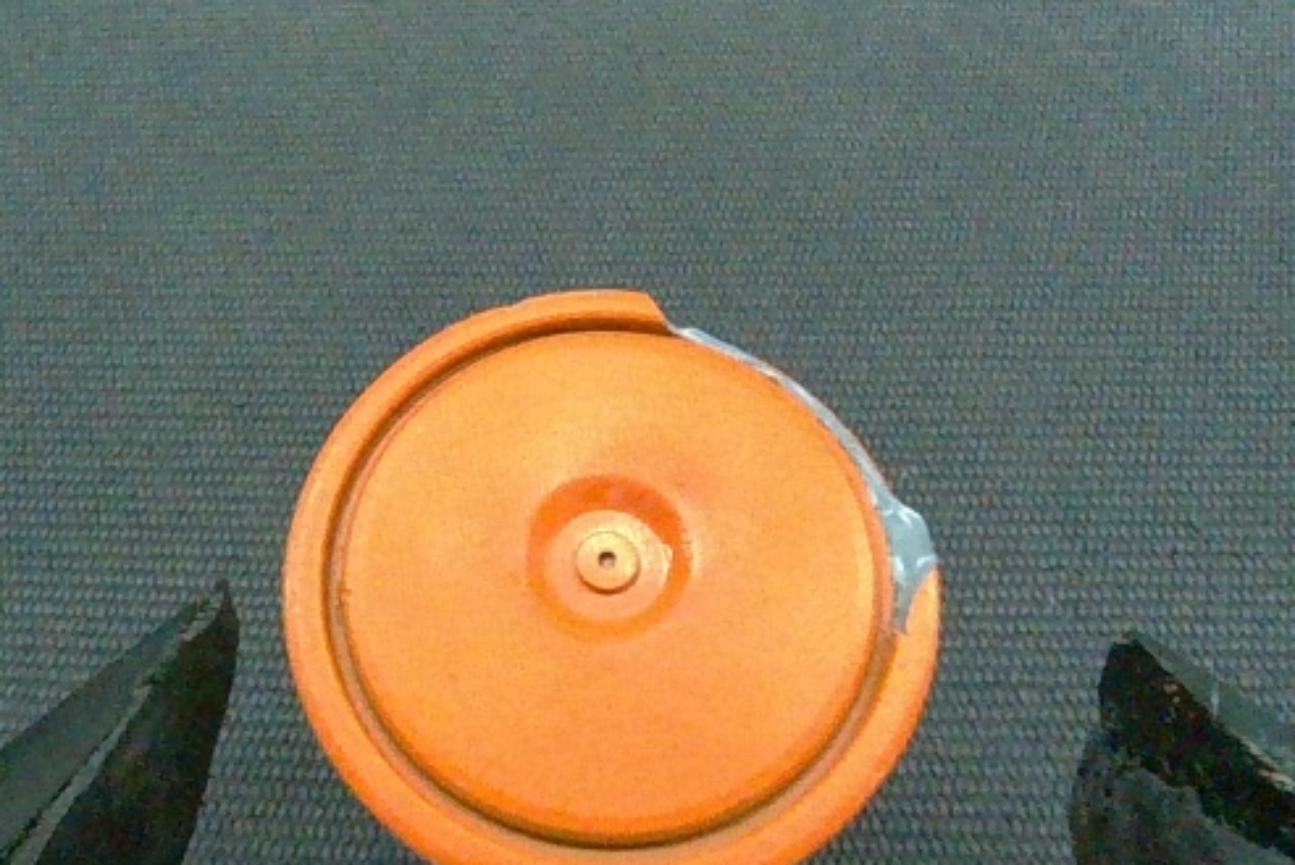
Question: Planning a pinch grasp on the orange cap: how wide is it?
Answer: Something like 4.7 cm.

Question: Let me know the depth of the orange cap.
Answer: 7.3 cm or so.

